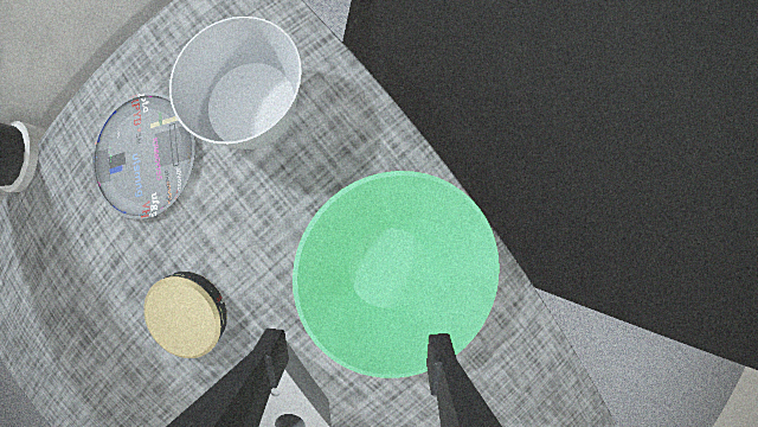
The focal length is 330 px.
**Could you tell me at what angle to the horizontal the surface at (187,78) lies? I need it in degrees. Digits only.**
85

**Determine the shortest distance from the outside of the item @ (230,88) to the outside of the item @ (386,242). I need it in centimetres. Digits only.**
7.2

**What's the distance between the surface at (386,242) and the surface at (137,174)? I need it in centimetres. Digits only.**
27.3

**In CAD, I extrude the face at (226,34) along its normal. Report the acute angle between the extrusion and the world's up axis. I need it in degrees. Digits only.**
85

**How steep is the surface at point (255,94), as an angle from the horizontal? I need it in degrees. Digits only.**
0

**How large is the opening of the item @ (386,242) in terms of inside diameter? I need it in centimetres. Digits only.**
18.0

